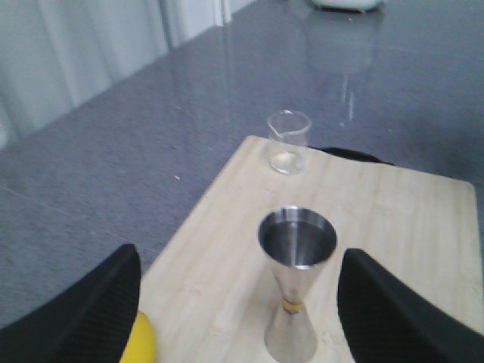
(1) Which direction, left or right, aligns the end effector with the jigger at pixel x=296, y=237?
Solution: Right
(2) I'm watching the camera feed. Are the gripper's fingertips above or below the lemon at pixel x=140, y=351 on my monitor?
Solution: Above
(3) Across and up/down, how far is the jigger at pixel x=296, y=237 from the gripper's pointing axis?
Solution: Right by 36 mm and down by 53 mm
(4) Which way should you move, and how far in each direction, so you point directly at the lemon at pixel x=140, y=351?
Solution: Left by 64 mm and down by 125 mm
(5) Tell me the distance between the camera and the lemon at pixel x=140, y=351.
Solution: Approximately 242 mm
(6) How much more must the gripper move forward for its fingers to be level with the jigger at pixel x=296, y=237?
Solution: Approximately 107 mm
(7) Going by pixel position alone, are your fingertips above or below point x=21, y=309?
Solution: Above
